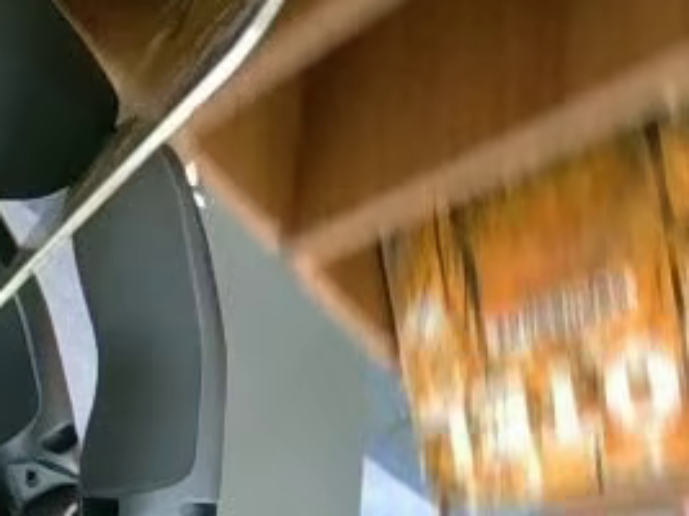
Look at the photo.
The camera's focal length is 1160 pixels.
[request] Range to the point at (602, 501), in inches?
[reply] I'd say 6 in.
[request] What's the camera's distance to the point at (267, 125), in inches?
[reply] It's about 6 in away.
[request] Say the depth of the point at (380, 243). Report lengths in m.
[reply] Roughly 0.17 m from the viewpoint.
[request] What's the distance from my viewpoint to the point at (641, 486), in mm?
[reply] Somewhere near 146 mm.
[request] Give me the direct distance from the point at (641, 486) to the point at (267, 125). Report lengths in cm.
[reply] I get 7 cm.
